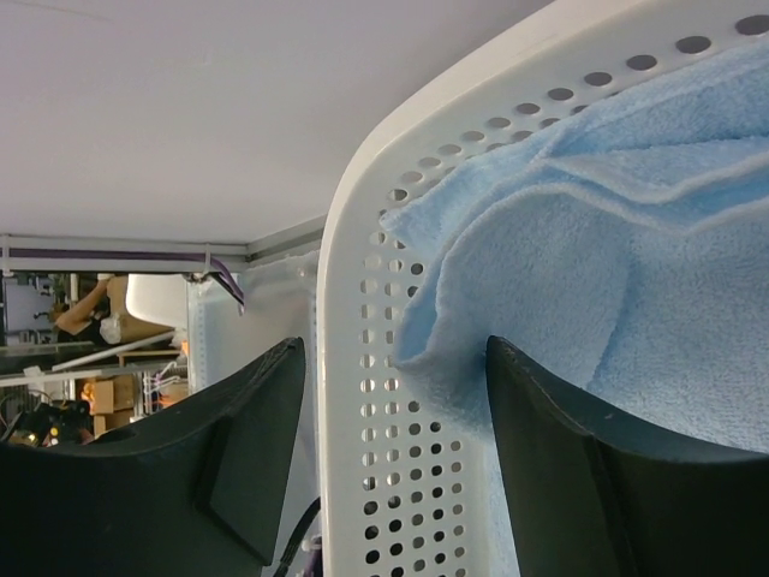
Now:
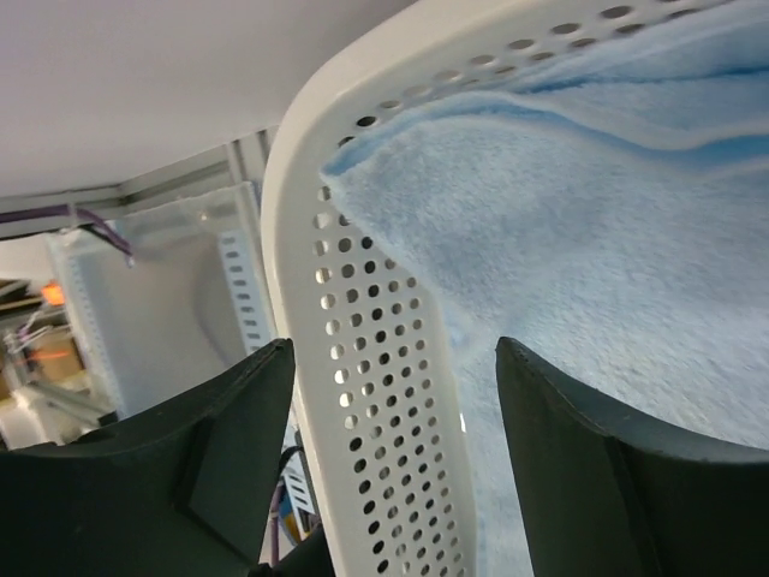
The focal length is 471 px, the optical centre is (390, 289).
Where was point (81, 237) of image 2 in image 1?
[211, 287]
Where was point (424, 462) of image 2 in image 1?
[441, 530]
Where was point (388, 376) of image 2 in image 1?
[415, 425]
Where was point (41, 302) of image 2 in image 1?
[179, 354]
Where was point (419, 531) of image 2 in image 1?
out of view
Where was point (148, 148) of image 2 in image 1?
[267, 208]
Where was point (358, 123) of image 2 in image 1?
[403, 177]
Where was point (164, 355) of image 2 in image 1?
hidden
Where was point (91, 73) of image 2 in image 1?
[219, 128]
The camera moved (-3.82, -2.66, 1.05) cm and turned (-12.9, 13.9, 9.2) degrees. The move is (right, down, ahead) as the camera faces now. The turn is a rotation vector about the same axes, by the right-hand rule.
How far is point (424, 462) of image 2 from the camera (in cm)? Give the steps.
Match in image 1: (441, 530)
Lens distortion: small
Corrected for the turn = (441, 530) rotated by (12.9, -13.9, -9.2) degrees = (353, 406)
Shift in x = 353 - 424 = -71 px
Pixels from centre = 353 - 390 = -37 px
Depth = (focal length · move right - pixels from centre · move ahead) / shift = (471 · (-3.82) - (-37) · 1.05) / (-71) = (-1799.22 - (-38.85)) / (-71) = -1760.37 / (-71) = 24.8 cm
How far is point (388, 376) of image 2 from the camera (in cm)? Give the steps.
Match in image 1: (415, 425)
Lens distortion: small
Corrected for the turn = (415, 425) rotated by (12.9, -13.9, -9.2) degrees = (314, 320)
Shift in x = 314 - 388 = -74 px
Pixels from centre = 314 - 390 = -76 px
Depth = (focal length · move right - pixels from centre · move ahead) / shift = (471 · (-3.82) - (-76) · 1.05) / (-74) = (-1799.22 - (-79.8)) / (-74) = -1719.42 / (-74) = 23.2 cm
